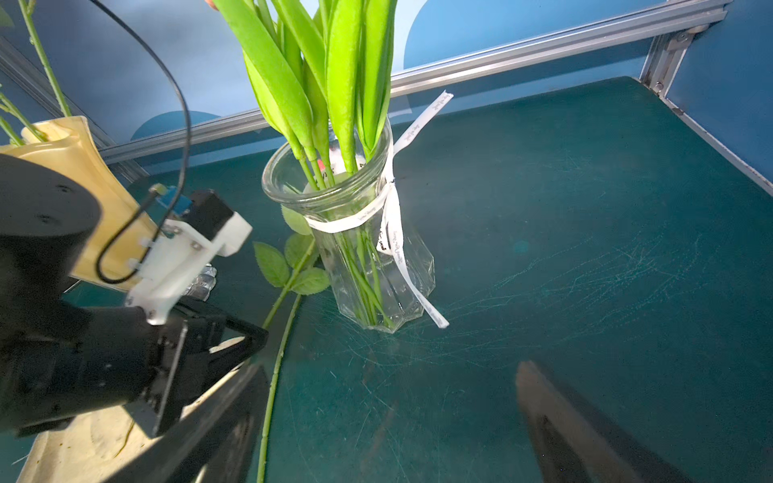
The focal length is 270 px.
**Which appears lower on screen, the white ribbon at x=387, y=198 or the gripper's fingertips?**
The gripper's fingertips.

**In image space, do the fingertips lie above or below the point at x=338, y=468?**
Above.

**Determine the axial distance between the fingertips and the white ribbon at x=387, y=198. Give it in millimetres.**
About 132 millimetres.

